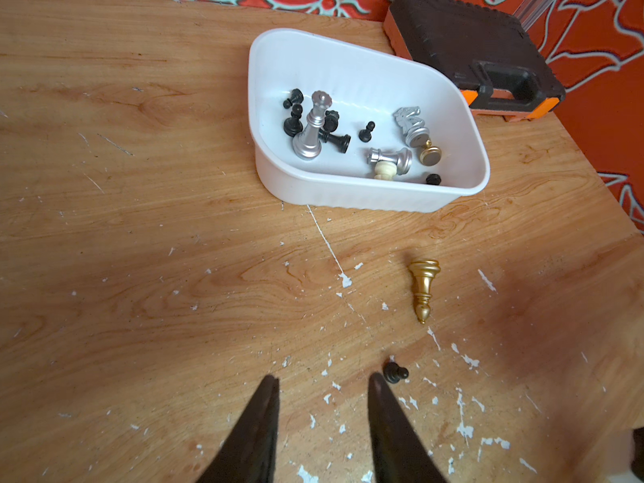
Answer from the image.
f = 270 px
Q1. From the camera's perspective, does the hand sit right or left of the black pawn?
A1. left

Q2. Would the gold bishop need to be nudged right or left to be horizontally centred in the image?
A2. left

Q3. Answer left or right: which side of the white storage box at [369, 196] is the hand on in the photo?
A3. left

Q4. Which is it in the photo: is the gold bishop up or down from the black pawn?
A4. up

